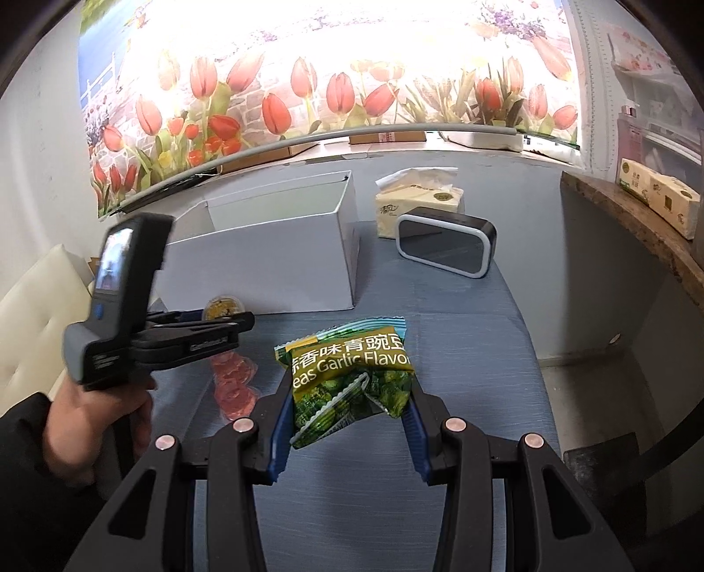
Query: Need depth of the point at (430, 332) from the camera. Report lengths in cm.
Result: 27.2 cm
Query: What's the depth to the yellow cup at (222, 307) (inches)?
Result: 11.0 in
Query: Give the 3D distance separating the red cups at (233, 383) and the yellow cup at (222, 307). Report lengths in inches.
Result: 3.4 in
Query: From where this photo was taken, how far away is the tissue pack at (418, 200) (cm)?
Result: 38.0 cm
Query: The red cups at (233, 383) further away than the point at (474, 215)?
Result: no
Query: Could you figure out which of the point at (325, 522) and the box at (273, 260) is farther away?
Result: the box at (273, 260)
